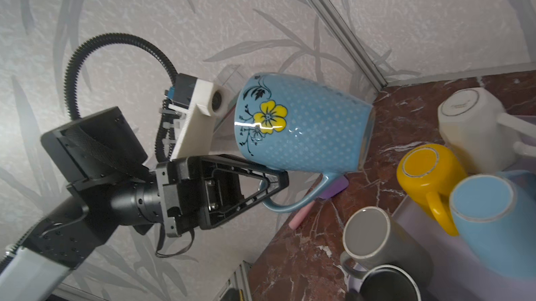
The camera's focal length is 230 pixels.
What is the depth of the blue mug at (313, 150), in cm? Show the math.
Actual size ≈ 10.8 cm
Endpoints: (234, 131), (363, 162)
Apparent size = √((363 - 234)² + (162 - 131)²) = 133 px
Distance = focal length · actual size / apparent size = 230 · 10.8 / 133 = 18.7 cm
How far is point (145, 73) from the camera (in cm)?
56.9
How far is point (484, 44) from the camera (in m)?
0.458
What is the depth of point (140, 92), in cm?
57.4
